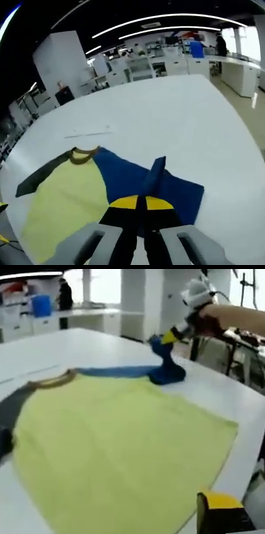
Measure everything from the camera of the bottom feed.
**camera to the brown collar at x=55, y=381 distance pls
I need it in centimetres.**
42.7

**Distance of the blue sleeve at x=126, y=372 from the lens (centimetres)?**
51.2

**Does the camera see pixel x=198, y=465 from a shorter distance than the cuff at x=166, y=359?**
Yep.

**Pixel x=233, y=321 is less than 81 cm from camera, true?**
Yep.

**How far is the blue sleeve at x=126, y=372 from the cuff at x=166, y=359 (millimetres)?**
119

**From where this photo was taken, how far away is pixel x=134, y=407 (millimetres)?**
368

